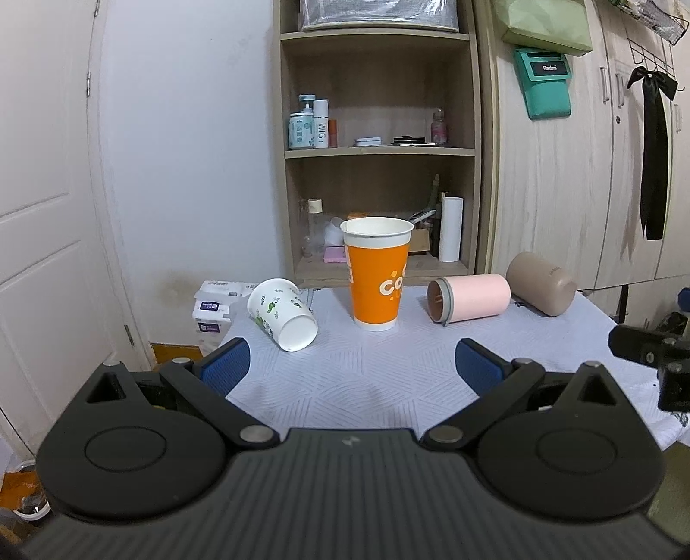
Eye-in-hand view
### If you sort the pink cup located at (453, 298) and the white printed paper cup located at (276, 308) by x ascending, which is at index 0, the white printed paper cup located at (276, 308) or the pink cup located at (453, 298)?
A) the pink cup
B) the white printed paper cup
B) the white printed paper cup

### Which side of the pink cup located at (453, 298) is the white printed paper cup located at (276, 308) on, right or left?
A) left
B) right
A) left

